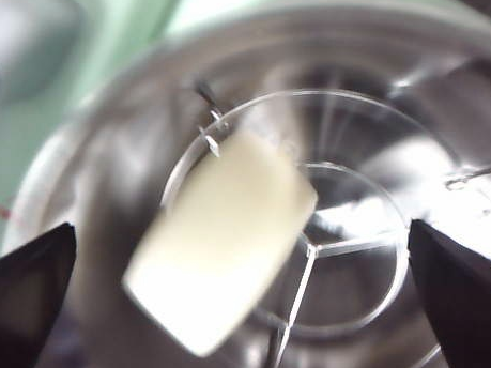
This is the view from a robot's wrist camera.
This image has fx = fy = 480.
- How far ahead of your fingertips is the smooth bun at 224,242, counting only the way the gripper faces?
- 0.008 m
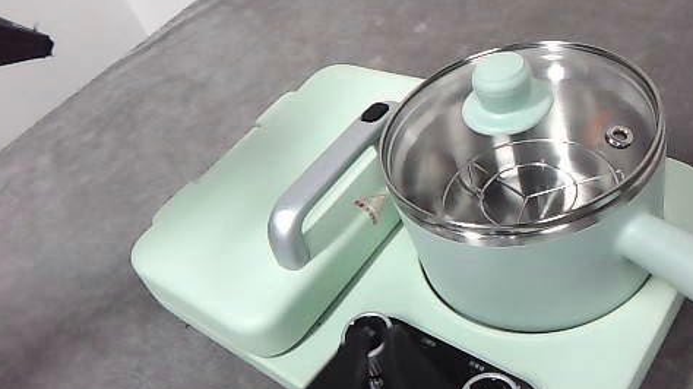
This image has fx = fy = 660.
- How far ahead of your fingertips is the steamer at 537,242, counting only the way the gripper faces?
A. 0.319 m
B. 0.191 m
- B
